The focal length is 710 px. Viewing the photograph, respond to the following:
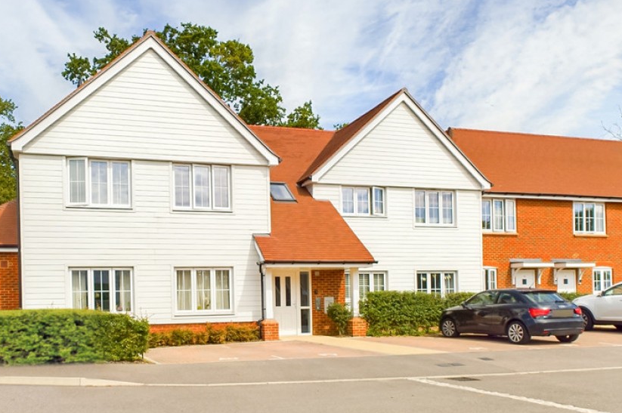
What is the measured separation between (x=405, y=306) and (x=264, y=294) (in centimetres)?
461

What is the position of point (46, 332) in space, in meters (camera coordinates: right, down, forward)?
(-5.18, 2.48, 13.62)

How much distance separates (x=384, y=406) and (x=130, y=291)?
11.1 meters

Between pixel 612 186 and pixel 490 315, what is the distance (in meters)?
14.6

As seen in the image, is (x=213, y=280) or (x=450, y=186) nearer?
(x=213, y=280)

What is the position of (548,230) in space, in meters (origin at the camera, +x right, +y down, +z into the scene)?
(9.52, 0.95, 29.28)

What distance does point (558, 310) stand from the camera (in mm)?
18935

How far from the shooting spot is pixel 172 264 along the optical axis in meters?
19.8

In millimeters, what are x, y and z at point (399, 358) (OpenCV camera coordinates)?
(1936, 3346, 15931)

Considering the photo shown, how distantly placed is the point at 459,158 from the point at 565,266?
23.0 ft

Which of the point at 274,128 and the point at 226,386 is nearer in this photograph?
the point at 226,386

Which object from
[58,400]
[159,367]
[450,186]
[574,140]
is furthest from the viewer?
[574,140]

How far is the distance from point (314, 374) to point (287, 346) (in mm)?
5080

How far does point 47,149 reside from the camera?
18423mm

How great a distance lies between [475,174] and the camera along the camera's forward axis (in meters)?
26.2

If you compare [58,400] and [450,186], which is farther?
[450,186]

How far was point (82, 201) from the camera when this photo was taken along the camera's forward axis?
18864 mm

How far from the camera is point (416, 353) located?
16832 mm

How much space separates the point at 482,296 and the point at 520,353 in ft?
11.6

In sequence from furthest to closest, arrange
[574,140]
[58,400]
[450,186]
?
[574,140]
[450,186]
[58,400]

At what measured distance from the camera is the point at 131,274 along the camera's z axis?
19347 millimetres

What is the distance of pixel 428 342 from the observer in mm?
19685

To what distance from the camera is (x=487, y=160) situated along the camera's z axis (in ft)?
98.7
